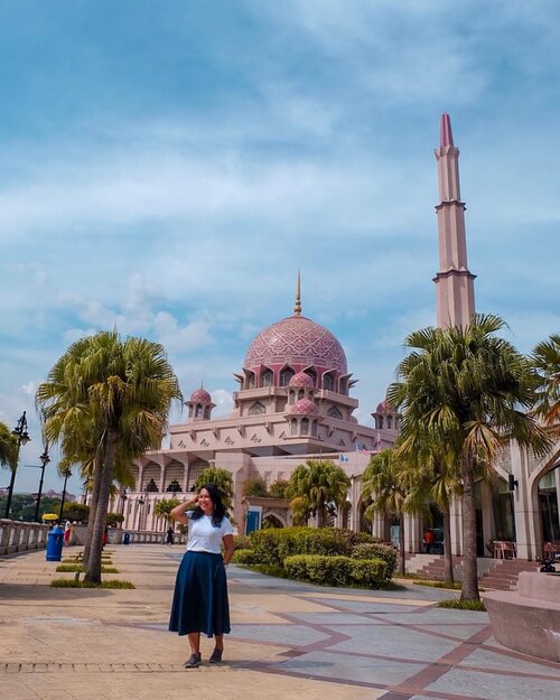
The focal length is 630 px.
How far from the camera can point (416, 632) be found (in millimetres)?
9125

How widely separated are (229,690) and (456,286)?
38411 mm

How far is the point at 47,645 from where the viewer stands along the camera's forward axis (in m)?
6.21

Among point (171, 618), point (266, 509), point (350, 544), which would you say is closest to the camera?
point (171, 618)

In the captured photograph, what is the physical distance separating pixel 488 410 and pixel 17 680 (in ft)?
36.4

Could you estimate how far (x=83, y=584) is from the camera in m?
13.2

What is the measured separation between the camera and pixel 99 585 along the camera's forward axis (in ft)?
44.1

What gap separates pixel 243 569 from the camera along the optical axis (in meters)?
24.3

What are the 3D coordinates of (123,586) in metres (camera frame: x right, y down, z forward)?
(-3.39, 5.13, 13.64)

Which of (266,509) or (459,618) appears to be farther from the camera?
(266,509)

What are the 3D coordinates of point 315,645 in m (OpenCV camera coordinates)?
(0.40, 3.38, 7.20)

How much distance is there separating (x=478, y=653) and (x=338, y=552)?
13.0 m

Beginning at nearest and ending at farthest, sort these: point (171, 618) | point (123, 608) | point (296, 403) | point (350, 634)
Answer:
point (171, 618), point (350, 634), point (123, 608), point (296, 403)

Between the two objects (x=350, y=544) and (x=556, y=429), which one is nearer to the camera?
(x=556, y=429)

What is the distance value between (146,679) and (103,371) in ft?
32.7

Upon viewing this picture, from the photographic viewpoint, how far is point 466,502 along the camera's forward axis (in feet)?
45.1

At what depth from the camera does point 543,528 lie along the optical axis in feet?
79.5

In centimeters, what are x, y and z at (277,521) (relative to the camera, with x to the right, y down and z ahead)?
(-25, 1540, 5653)

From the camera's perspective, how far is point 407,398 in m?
14.5

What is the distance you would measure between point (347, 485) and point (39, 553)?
609 inches

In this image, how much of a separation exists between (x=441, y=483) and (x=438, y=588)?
11.0 ft

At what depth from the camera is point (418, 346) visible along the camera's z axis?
14.5 meters

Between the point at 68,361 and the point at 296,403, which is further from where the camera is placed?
the point at 296,403
